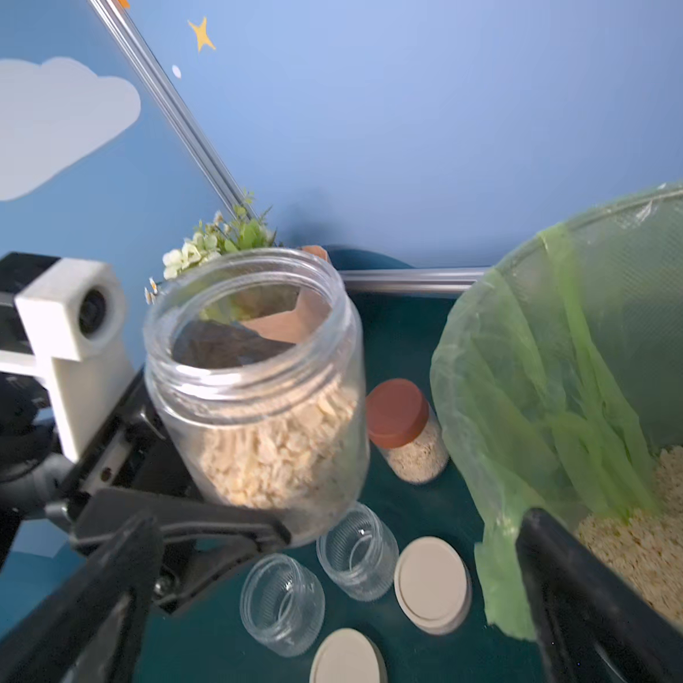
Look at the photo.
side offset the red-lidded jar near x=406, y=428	Right 8.7 centimetres.
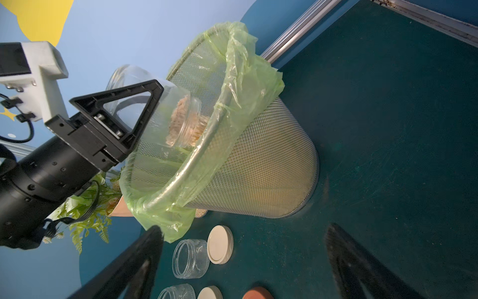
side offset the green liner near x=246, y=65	Right 0.5 centimetres.
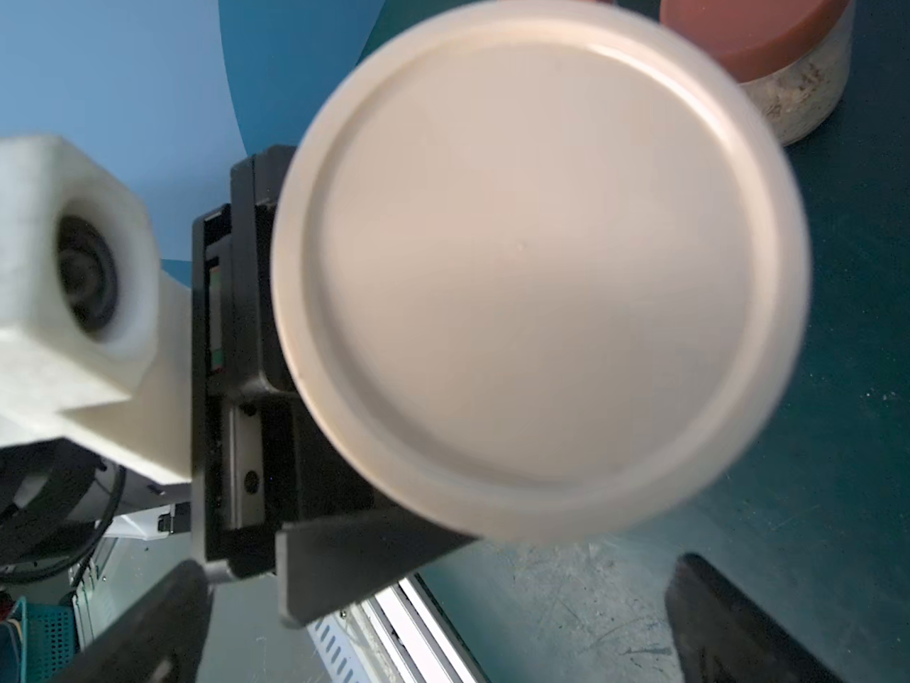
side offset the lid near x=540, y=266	Right 1.5 centimetres.
